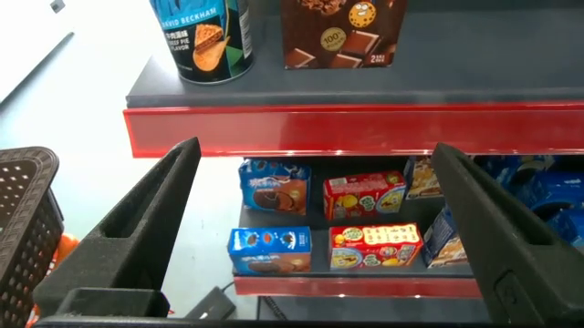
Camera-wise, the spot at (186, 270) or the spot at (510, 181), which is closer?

The spot at (510, 181)

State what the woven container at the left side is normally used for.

It is a basket, normally used for holding or carrying things.

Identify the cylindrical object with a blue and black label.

It is a can with a picture of food on its label.

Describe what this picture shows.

A gripper's two dark fingers reach toward a red-edged grey shelf unit stocked with small packaged goods, with a woven basket off to the left.

